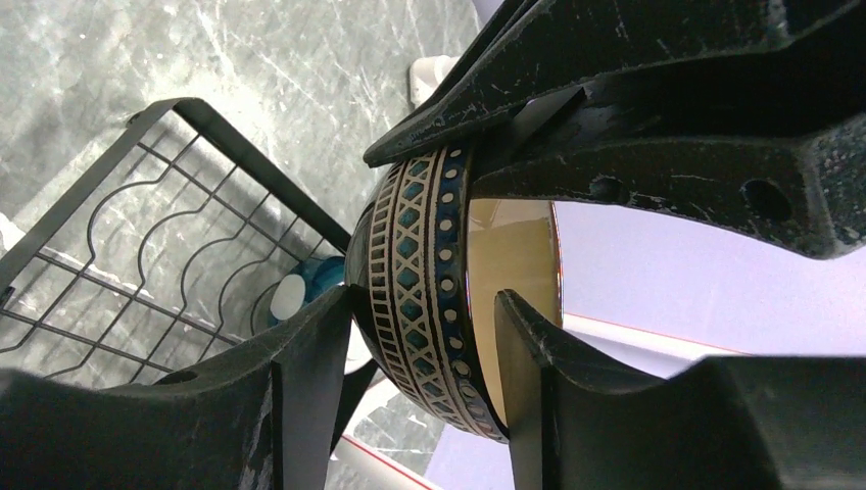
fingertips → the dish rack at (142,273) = 28.1 cm
